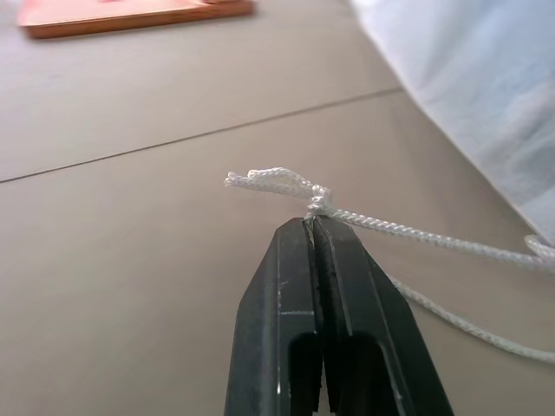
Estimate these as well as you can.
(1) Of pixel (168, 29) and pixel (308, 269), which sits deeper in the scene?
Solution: Pixel (168, 29)
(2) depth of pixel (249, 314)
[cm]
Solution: 6.3 cm
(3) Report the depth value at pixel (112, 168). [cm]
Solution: 16.5 cm
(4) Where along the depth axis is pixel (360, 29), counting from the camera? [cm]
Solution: 27.1 cm
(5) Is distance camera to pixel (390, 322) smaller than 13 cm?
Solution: Yep
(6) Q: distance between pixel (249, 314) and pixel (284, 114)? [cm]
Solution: 15.8 cm
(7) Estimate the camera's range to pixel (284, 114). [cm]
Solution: 20.1 cm
